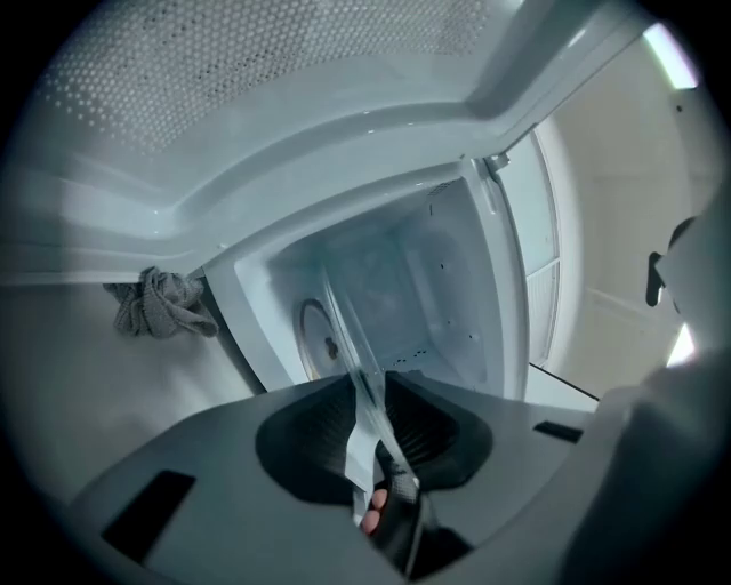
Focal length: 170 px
What is the true 3D distance from pixel 427,306 to pixel 378,322?
=> 111 mm
Which of these two is further from the camera: pixel 305,183, pixel 427,306?
=> pixel 427,306
Farther one, pixel 378,322 or pixel 470,151?
=> pixel 378,322
What's the depth of pixel 355,153 in this frame?
=> 61 mm
